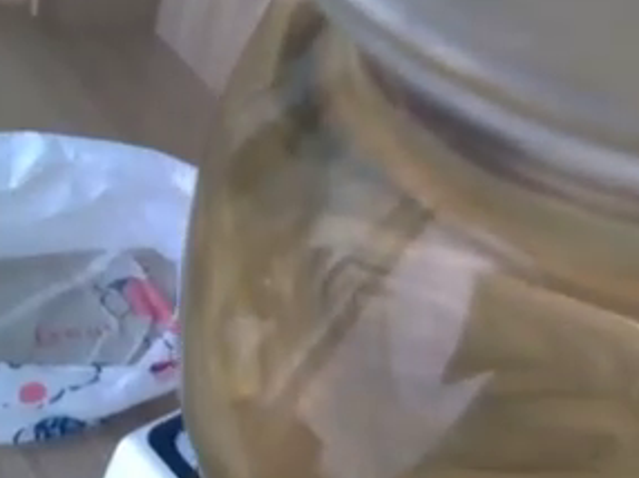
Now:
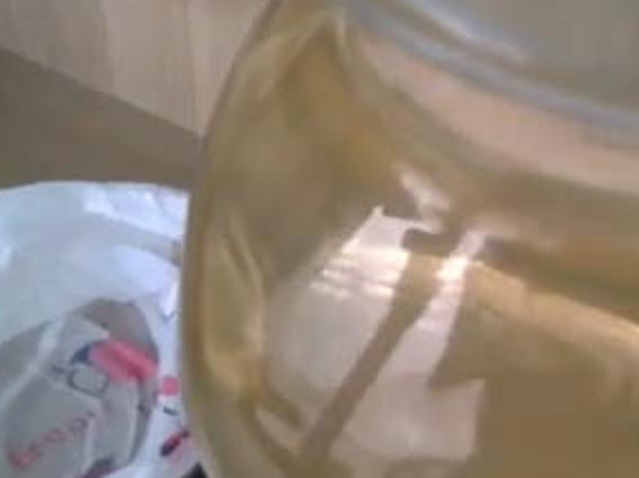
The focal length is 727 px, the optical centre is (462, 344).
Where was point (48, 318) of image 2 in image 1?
[105, 247]
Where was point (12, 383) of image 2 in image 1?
[60, 282]
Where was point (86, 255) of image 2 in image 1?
[156, 213]
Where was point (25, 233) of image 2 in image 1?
[120, 180]
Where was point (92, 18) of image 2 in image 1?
[238, 43]
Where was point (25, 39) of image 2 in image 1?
[180, 36]
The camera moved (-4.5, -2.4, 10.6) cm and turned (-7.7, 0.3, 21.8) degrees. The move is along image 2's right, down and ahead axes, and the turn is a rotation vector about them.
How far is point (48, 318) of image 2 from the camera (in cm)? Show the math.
In image 1: (105, 247)
Lens distortion: small
Corrected for the turn = (105, 247) rotated by (7.7, -0.3, -21.8) degrees = (66, 292)
Shift in y = 292 - 318 = -26 px
Pixels from centre = 292 - 344 = -52 px
Depth = (focal length * move down - pixels from centre * move ahead) / shift = (727 * (-2.4) - (-52) * 10.6) / (-26) = (-1744.8 - (-551.2)) / (-26) = -1193.6 / (-26) = 45.9 cm
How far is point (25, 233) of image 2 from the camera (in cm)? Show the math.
In image 1: (120, 180)
Lens distortion: small
Corrected for the turn = (120, 180) rotated by (7.7, -0.3, -21.8) degrees = (50, 222)
Shift in x = 50 - 25 = 25 px
Pixels from centre = 50 - 462 = -412 px
Depth = (focal length * move right - pixels from centre * move ahead) / shift = (727 * (-4.5) - (-412) * 10.6) / 25 = (-3271.5 - (-4367.2)) / 25 = 1095.7 / 25 = 43.8 cm
